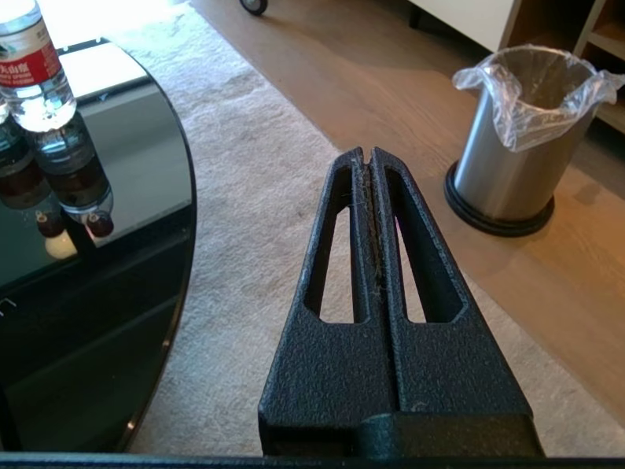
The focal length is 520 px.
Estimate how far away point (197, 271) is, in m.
0.952
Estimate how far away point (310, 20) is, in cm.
161.4
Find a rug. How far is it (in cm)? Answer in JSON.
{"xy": [264, 155], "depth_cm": 117.6}
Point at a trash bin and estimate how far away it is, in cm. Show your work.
Location: (544, 90)
Opposite edges: (462, 217), (557, 50)
Span in pixels = sqrt((557 - 462)**2 + (217 - 50)**2) = 192 px
Actual span ~ 36.3 cm
Distance = focal length * actual span / span in pixels = 520 * 36.3 / 192 = 98.3 cm
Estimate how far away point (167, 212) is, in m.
0.470
